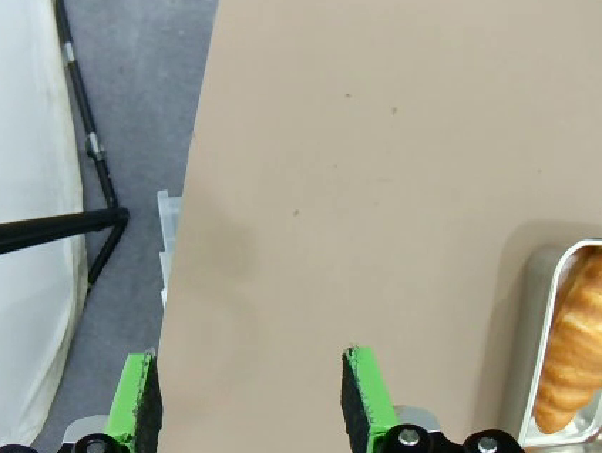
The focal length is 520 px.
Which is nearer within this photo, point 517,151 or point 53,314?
point 517,151

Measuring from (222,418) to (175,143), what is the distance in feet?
3.258

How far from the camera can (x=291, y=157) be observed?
33.5cm

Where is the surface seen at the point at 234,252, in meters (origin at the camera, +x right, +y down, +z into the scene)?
(-0.044, 0.017, 0.337)

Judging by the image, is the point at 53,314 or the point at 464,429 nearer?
the point at 464,429

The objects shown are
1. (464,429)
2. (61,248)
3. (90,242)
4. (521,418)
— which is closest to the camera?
(521,418)

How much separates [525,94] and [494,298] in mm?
149

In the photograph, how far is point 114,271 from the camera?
4.172ft

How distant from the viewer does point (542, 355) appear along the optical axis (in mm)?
316

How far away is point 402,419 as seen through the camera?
0.391 ft

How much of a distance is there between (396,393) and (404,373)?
16mm

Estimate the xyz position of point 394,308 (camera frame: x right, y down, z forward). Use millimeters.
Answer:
(65, 56, 348)

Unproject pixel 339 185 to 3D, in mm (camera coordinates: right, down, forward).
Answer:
(25, -27, 339)

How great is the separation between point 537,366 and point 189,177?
0.266 m

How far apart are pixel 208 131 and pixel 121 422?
240 mm

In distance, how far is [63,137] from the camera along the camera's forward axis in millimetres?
1186

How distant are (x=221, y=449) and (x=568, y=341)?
10.29 inches

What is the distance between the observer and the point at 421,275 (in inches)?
13.71

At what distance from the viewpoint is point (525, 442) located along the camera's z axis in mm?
351

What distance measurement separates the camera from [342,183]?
339mm

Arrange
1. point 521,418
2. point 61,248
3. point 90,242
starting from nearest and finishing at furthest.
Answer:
point 521,418, point 61,248, point 90,242

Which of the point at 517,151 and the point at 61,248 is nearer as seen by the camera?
the point at 517,151

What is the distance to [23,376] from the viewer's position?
3.547 feet
